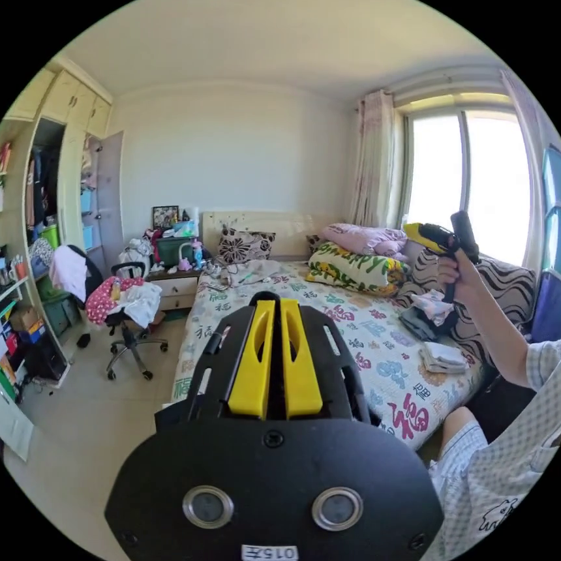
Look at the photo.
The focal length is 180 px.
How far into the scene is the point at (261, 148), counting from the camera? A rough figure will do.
The depth is 2.17 metres.
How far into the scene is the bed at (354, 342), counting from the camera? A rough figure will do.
The depth is 0.98 metres.
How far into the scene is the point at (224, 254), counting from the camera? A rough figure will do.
The depth is 2.06 metres.
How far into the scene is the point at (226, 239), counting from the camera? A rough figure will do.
The depth is 2.08 metres.
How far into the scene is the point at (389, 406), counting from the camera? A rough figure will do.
The depth is 0.56 metres.
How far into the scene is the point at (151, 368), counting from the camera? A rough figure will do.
The depth is 1.19 metres.
